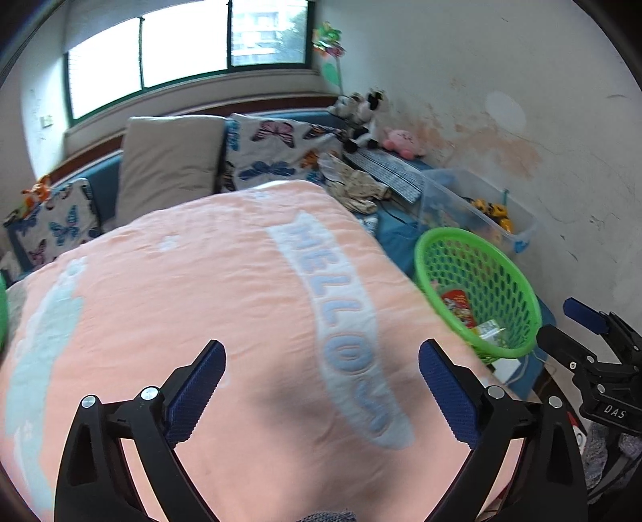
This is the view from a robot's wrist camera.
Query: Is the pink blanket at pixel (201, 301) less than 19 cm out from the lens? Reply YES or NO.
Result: NO
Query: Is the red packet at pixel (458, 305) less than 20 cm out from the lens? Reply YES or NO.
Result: NO
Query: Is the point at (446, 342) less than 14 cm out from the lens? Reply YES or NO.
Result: NO
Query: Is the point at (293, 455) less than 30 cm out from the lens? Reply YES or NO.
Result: YES
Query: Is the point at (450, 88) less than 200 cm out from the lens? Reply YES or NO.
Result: YES
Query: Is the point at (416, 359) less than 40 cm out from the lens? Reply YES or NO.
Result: YES
